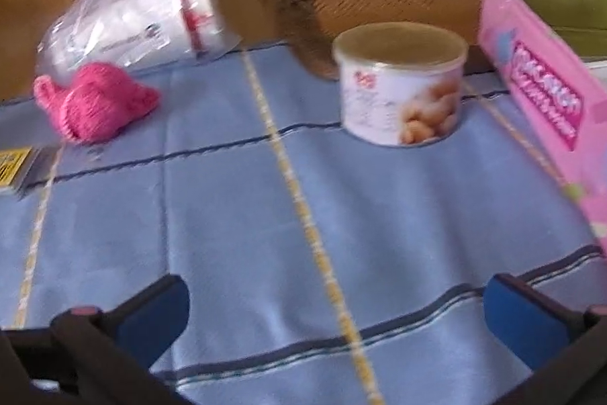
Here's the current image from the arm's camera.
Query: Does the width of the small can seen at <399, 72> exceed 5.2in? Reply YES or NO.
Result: NO
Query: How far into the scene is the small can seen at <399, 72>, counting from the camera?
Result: 11.1in
